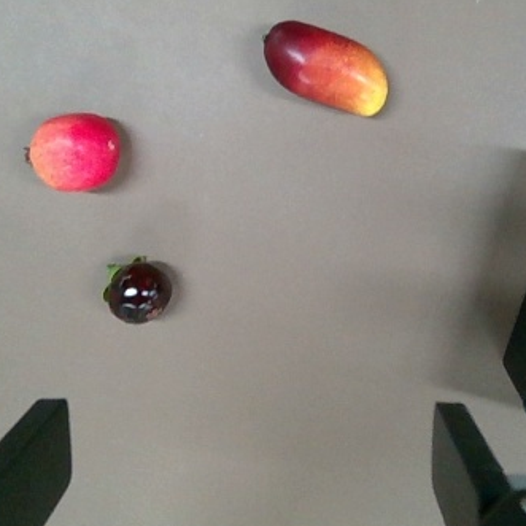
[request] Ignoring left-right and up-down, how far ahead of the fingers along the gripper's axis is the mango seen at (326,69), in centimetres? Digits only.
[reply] 39
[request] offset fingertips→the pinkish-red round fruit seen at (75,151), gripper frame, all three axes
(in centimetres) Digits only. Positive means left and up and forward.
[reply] 18, 7, 39
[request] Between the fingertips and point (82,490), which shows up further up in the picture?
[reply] the fingertips
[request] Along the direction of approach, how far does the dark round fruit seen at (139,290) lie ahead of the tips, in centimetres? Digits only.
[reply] 41
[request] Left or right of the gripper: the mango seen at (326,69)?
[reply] right
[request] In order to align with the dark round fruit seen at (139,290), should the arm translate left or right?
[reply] left
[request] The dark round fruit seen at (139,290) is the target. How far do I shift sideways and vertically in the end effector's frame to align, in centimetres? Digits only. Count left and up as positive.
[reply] 13, -6
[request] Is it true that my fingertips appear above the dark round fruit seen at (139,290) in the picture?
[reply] no
